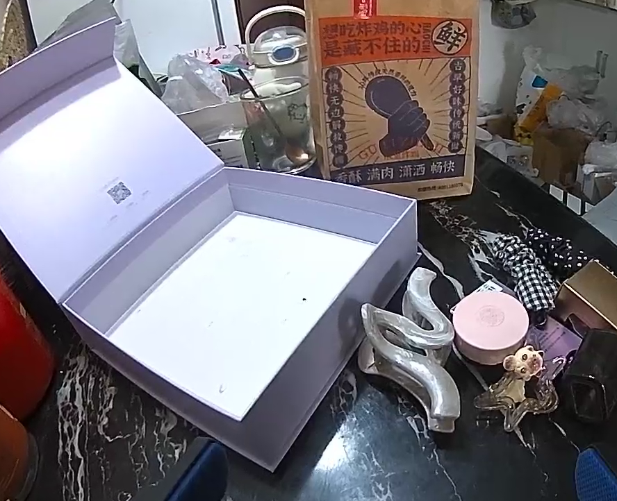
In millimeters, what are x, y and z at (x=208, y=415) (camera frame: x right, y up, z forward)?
(-61, -92, 230)

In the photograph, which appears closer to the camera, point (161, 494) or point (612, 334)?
point (161, 494)

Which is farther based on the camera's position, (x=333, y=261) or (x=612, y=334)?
(x=333, y=261)

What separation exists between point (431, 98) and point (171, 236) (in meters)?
0.279

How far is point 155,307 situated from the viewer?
37.4 centimetres

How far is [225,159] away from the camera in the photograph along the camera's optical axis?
19.29 inches

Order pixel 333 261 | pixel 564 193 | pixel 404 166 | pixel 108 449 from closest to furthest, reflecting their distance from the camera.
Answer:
1. pixel 108 449
2. pixel 333 261
3. pixel 404 166
4. pixel 564 193

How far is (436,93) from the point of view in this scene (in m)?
0.369

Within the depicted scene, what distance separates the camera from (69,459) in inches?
10.45

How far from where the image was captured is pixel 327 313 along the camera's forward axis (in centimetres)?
25.6

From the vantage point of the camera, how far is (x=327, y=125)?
38.1 centimetres

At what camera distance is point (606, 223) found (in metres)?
0.724

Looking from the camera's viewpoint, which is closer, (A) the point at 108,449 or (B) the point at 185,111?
(A) the point at 108,449

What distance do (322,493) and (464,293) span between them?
0.191m

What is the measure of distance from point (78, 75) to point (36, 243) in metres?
0.217

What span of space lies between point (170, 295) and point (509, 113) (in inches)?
86.14

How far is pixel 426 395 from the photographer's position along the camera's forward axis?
234mm

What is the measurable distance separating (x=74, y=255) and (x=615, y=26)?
235.0 centimetres

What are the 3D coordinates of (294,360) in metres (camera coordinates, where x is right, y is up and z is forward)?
(-0.009, -0.061, 0.234)

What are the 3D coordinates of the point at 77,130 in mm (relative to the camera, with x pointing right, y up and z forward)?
(-247, 132, 391)

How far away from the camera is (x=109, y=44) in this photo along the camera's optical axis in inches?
17.05

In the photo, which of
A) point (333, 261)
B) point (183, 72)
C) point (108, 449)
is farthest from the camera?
point (183, 72)

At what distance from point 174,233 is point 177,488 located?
35.3 centimetres
